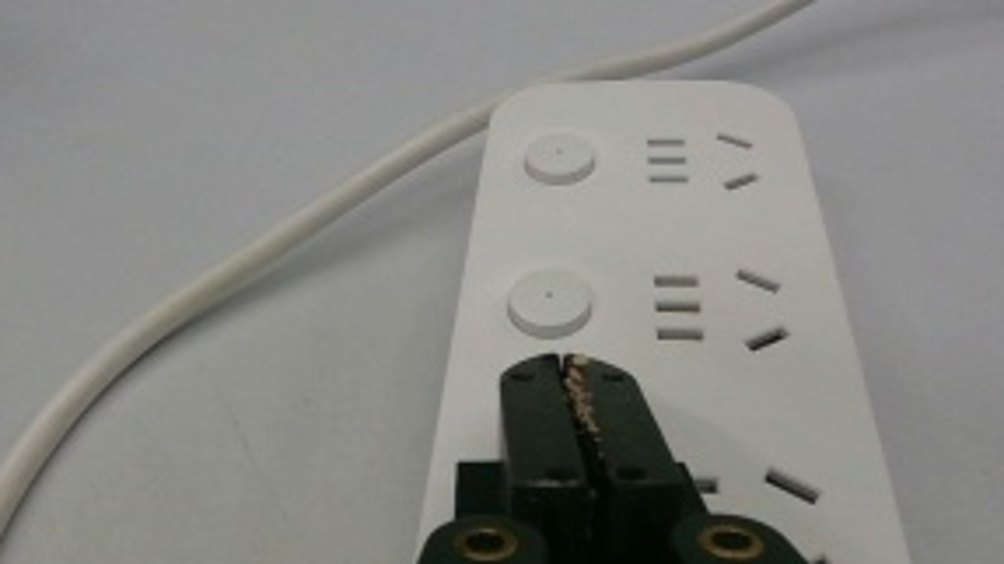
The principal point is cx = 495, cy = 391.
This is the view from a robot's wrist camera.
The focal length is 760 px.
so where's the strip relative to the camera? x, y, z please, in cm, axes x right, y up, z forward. (2.5, 2.9, 14.2)
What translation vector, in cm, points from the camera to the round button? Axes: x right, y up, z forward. (0.8, 1.6, 13.1)
